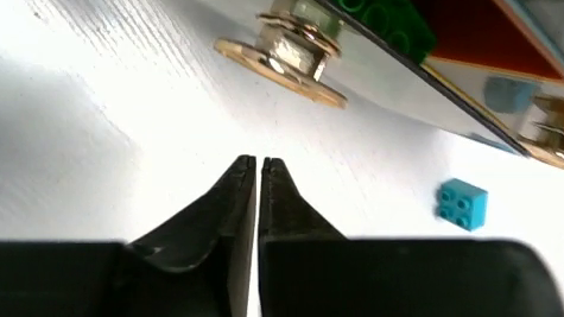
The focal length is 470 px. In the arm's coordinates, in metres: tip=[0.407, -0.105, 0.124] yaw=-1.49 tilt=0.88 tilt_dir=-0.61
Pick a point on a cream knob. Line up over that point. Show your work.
Cream knob: pixel (284, 51)
Where the gripper would land: (136, 105)
Offset right in the picture ≈ -0.005 m (as if seen from straight overhead; perspective puts the point's pixel right of the landing spot)
Offset up in the picture ≈ 0.039 m
Picture right, in the arm's axes = (cos(yaw), sin(yaw)) = (cos(-1.49), sin(-1.49)) = (0.081, -0.997)
Picture up, in the arm's axes = (-sin(yaw), cos(yaw)) = (0.997, 0.081)
Move = offset right × picture right + offset up × picture up = -0.005 × (0.081, -0.997) + 0.039 × (0.997, 0.081) = (0.038, 0.008) m
Target = tip + move = (0.407, -0.105) + (0.038, 0.008) = (0.445, -0.097) m
Distance to move = √(0.038² + 0.008²) = 0.039 m
Already lined up (within 0.02 m)? 0.039 ≥ 0.02, so no
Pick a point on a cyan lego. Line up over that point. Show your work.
Cyan lego: pixel (460, 202)
Where the gripper would land: (136, 105)
Offset right in the picture ≈ 0.251 m
Offset up in the picture ≈ -0.111 m
Picture right, in the arm's axes = (cos(yaw), sin(yaw)) = (cos(-1.49), sin(-1.49)) = (0.081, -0.997)
Picture up, in the arm's axes = (-sin(yaw), cos(yaw)) = (0.997, 0.081)
Move = offset right × picture right + offset up × picture up = 0.251 × (0.081, -0.997) + (-0.111) × (0.997, 0.081) = (-0.090, -0.259) m
Target = tip + move = (0.407, -0.105) + (-0.090, -0.259) = (0.317, -0.364) m
Distance to move = √((-0.090)² + (-0.259)²) = 0.274 m
Already lined up (within 0.02 m)? 0.274 ≥ 0.02, so no
